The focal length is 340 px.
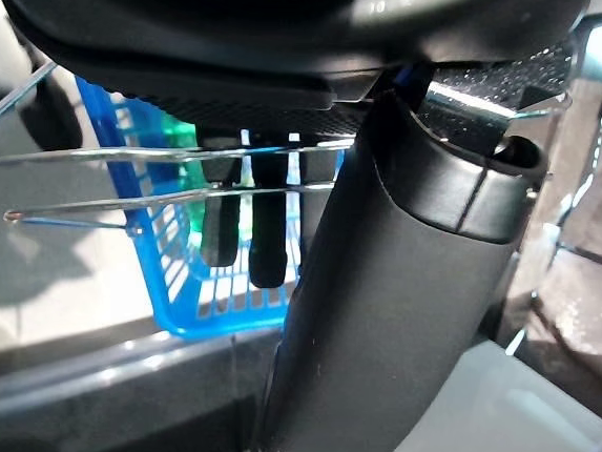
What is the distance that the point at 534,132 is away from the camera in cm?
70.8

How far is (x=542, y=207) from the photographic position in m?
0.719

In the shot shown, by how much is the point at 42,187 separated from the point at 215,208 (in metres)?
0.416

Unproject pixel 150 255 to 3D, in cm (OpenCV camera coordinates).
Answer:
(-11.3, 2.2, 25.8)

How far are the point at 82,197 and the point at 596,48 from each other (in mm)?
895

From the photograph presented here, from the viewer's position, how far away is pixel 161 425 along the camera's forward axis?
535 mm

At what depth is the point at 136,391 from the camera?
49.5cm

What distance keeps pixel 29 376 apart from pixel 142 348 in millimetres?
143

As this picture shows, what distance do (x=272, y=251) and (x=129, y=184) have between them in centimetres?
12.9

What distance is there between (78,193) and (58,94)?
0.423 feet

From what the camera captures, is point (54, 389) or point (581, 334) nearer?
point (54, 389)

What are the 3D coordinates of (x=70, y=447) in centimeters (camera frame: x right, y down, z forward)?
(-32.0, 30.8, 48.3)

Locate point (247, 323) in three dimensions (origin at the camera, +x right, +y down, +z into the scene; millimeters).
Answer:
(-49, 88, 311)

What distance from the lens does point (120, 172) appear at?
220 mm

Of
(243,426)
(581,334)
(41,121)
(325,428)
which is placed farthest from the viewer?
(581,334)

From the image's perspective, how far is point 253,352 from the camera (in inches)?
21.90

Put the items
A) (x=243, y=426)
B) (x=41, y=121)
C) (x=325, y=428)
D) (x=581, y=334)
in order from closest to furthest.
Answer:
(x=325, y=428) < (x=41, y=121) < (x=243, y=426) < (x=581, y=334)

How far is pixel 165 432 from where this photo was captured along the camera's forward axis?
21.40 inches

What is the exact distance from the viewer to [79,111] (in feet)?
1.461

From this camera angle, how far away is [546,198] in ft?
2.330

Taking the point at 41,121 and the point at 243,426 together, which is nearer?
the point at 41,121

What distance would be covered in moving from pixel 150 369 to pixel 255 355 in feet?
0.511
